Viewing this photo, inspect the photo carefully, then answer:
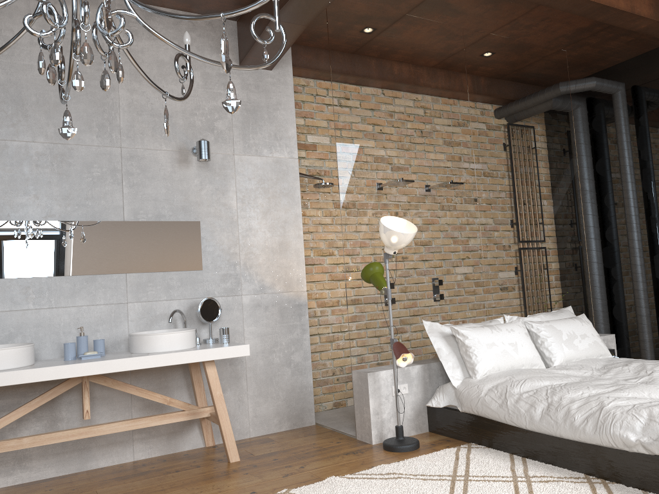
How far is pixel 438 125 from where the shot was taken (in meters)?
4.86

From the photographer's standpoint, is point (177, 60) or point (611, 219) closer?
point (177, 60)

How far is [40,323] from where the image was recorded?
3.79m

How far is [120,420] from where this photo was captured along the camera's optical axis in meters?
3.97

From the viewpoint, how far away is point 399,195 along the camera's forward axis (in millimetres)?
4576

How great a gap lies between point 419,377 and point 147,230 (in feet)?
7.49

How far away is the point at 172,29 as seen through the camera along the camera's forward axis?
4435 millimetres

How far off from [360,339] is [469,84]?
98.9 inches

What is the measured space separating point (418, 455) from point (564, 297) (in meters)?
2.57

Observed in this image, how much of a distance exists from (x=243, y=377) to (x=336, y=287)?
54.2 inches

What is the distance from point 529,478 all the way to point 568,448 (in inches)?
12.0

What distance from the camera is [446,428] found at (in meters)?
4.06

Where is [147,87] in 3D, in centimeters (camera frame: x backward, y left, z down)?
(-429, 137, -120)

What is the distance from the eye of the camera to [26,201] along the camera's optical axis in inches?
150

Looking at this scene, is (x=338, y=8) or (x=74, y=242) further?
(x=338, y=8)

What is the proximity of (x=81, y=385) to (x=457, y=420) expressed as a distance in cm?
258

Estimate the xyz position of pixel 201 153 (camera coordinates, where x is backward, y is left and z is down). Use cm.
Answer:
(-423, 95, -69)

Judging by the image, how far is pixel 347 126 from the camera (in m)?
4.39

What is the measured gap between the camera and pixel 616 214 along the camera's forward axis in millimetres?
6335

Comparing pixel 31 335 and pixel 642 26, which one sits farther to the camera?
pixel 642 26

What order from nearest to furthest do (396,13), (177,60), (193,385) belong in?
(177,60), (193,385), (396,13)

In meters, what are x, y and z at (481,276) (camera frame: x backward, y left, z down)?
(-4.93, -1.31, 0.26)

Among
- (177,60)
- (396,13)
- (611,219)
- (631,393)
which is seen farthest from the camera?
(611,219)
